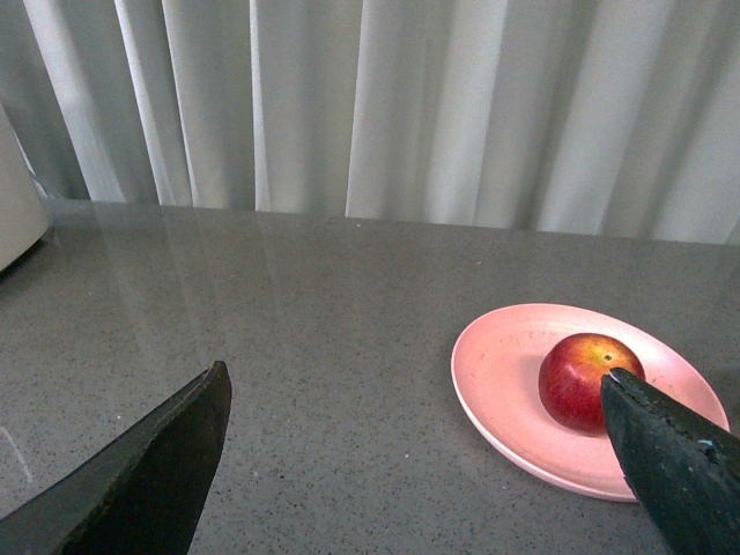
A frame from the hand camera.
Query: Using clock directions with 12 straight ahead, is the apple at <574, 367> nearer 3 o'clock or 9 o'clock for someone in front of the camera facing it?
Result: 9 o'clock
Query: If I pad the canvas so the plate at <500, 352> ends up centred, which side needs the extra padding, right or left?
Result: right
